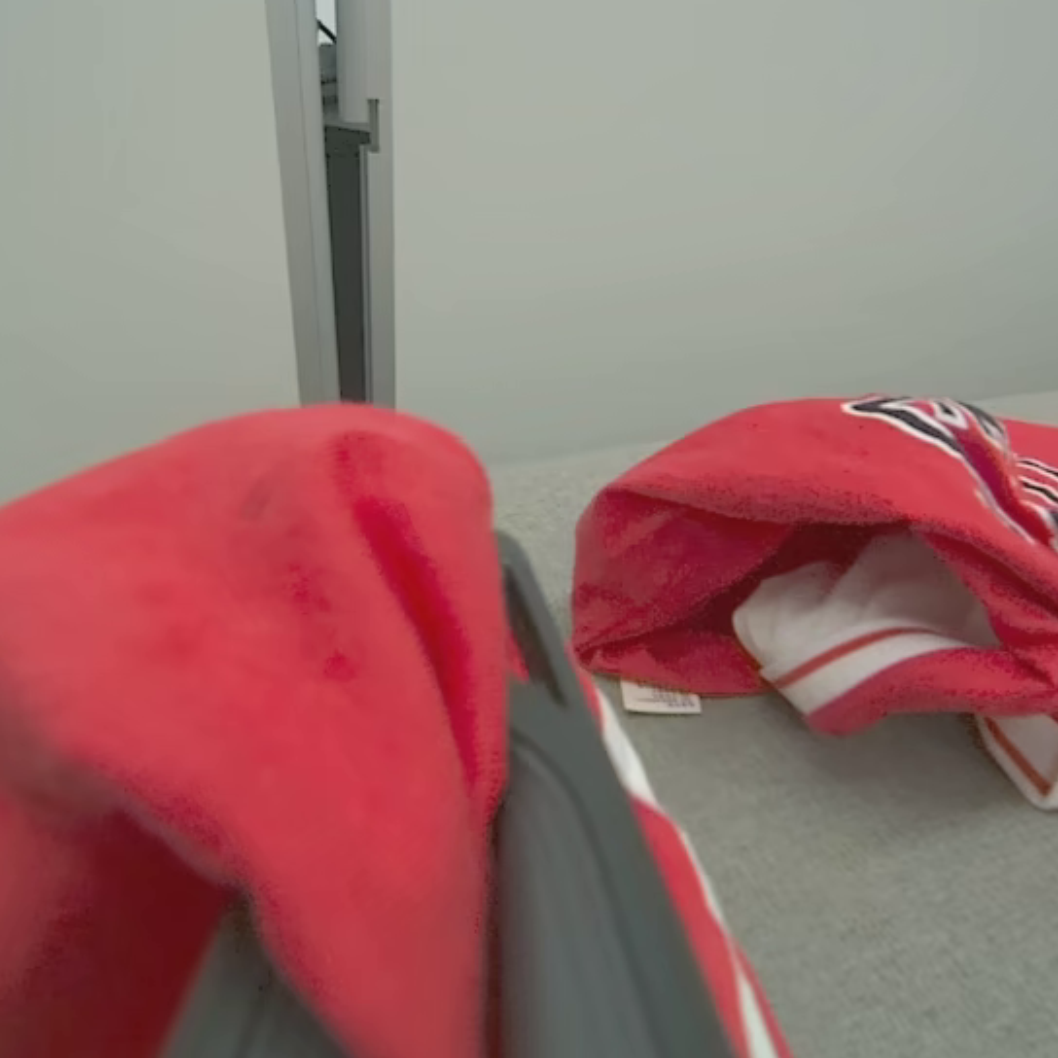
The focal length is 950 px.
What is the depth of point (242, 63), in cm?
58.8
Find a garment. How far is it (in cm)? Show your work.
Position in the image: (878, 553)
Opposite edges: (897, 711), (988, 415)
Size in the image = √((988 − 897)² + (711 − 415)²) = 310 px
True size ≈ 8.5 cm
Distance from the camera = focal length × true size / size in the image = 950 × 8.5 / 310 = 26.0 cm
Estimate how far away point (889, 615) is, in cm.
26.0
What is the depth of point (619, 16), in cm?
64.9
